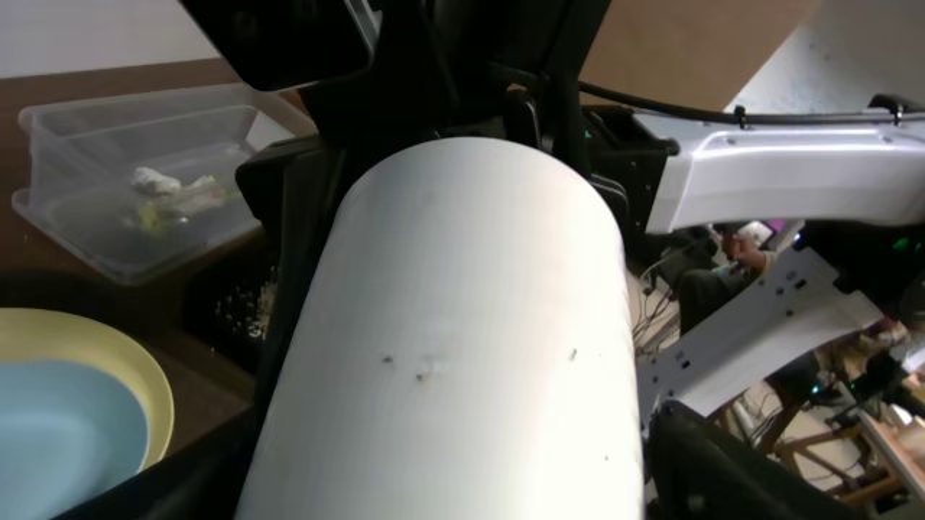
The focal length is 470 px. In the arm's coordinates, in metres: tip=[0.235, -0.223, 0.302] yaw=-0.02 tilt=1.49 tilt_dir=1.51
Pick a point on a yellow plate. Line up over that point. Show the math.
Yellow plate: pixel (44, 334)
Spot straight below the gripper: (461, 426)
Offset right in the image ~ -0.193 m
Offset up in the image ~ 0.203 m
Image right, in the arm's axes = (cos(yaw), sin(yaw)) = (cos(-0.02), sin(-0.02)) = (1.000, -0.020)
Image up, in the arm's axes = (-sin(yaw), cos(yaw)) = (0.020, 1.000)
Move = offset right * image right + offset up * image up = -0.193 * (1.000, -0.020) + 0.203 * (0.020, 1.000) = (-0.189, 0.207) m
Goal = tip + move = (0.235, -0.223) + (-0.189, 0.207) = (0.046, -0.016) m
Length of the move = sqrt((-0.189)**2 + 0.207**2) = 0.280 m
Already lined up (within 0.02 m)? 0.280 >= 0.02, so no
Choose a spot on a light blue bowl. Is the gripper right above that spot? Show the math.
Light blue bowl: pixel (72, 413)
Spot straight below the gripper: (461, 426)
Offset right in the image ~ -0.138 m
Offset up in the image ~ 0.151 m
Image right, in the arm's axes = (cos(yaw), sin(yaw)) = (cos(-0.02), sin(-0.02)) = (1.000, -0.020)
Image up, in the arm's axes = (-sin(yaw), cos(yaw)) = (0.020, 1.000)
Move = offset right * image right + offset up * image up = -0.138 * (1.000, -0.020) + 0.151 * (0.020, 1.000) = (-0.135, 0.154) m
Goal = tip + move = (0.235, -0.223) + (-0.135, 0.154) = (0.100, -0.069) m
Length of the move = sqrt((-0.135)**2 + 0.154**2) = 0.205 m
Lined up (within 0.02 m)? 0.205 >= 0.02, so no
